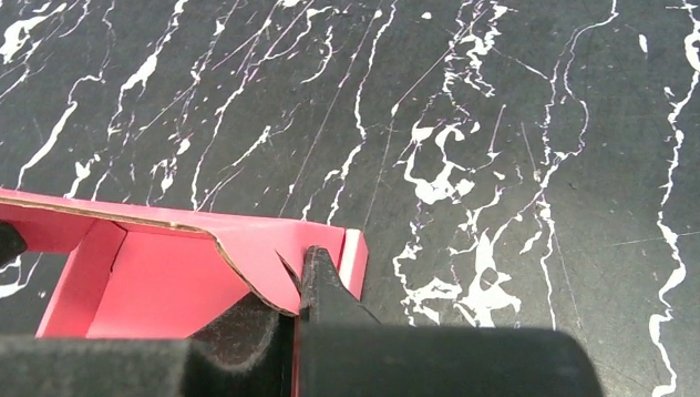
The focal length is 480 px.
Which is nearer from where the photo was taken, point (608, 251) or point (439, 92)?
point (608, 251)

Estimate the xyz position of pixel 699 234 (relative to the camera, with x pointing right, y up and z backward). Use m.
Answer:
(0.130, -0.013, -0.183)

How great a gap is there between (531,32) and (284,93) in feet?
0.417

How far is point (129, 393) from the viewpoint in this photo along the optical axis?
0.099 ft

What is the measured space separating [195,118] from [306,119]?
0.064 m

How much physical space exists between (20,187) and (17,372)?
0.941ft

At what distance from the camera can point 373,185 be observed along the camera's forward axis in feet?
0.720

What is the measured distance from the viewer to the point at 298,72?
25.8 centimetres

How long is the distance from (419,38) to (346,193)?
0.094 meters

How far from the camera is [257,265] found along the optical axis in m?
0.102

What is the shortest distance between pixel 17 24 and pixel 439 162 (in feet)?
1.055

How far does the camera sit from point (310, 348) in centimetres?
3.3

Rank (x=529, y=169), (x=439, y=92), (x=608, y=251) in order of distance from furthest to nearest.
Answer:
1. (x=439, y=92)
2. (x=529, y=169)
3. (x=608, y=251)

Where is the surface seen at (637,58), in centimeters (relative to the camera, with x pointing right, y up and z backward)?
(12.9, 6.3, -22.1)

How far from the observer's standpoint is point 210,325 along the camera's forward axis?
85 millimetres

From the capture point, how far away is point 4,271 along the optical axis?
9.50 inches

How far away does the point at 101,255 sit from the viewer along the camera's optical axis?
0.662ft

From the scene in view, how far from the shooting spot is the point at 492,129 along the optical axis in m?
0.220

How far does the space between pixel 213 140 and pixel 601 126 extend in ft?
0.605

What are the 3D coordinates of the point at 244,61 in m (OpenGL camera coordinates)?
(-0.060, 0.077, -0.270)

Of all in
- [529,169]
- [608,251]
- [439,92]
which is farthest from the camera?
[439,92]
